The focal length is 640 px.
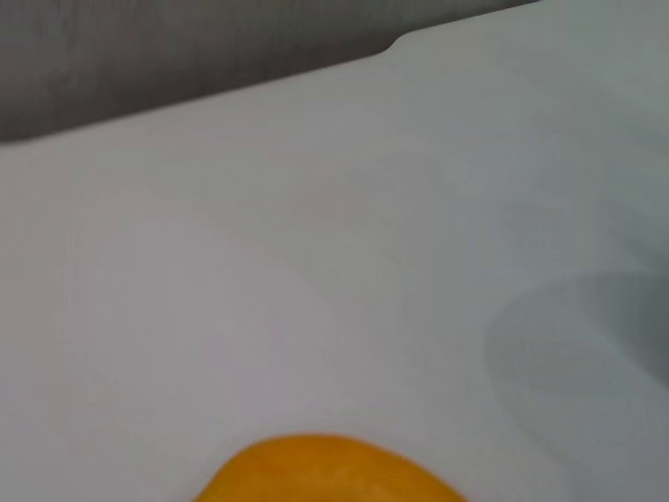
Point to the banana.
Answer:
(324, 470)

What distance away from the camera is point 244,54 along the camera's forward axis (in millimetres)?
522

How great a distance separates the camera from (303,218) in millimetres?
387

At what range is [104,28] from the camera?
447 millimetres

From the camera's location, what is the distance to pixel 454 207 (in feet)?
1.296

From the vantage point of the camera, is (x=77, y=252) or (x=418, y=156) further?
(x=418, y=156)

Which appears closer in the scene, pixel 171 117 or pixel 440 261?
pixel 440 261

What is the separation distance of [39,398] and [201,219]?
0.141 metres

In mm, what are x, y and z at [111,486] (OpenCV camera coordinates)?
(-86, 93, 255)

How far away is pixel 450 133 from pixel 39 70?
0.947 feet

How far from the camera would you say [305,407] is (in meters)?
0.283

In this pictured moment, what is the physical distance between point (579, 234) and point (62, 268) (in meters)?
0.294

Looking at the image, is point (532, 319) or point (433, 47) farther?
point (433, 47)

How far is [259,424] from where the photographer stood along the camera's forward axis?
27.6cm

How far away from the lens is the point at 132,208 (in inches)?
15.50

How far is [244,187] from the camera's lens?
1.346 feet

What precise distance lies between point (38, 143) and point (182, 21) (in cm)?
13.7

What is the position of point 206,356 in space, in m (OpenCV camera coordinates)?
(-0.058, 0.049, 0.305)
